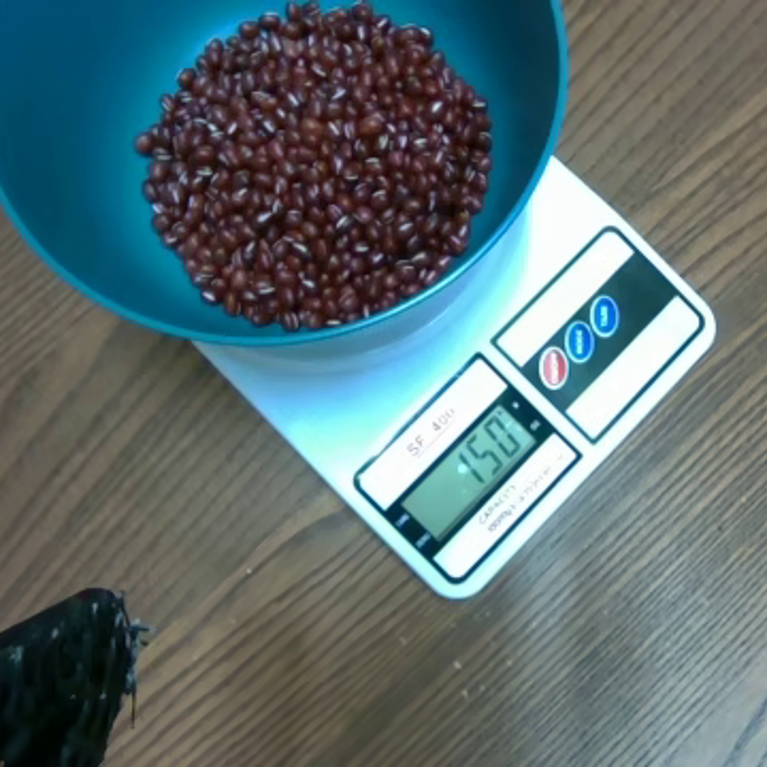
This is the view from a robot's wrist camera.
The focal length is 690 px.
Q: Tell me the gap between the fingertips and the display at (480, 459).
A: 16.3 cm
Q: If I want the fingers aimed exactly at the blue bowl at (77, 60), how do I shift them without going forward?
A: 12.8 cm left and 6.9 cm up
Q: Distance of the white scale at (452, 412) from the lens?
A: 25.8 cm
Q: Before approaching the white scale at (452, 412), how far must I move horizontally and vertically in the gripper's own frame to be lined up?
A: 0.5 cm left and 5.0 cm down
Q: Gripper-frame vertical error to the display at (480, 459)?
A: 6.6 cm down
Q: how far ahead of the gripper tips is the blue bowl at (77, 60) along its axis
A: 17.8 cm
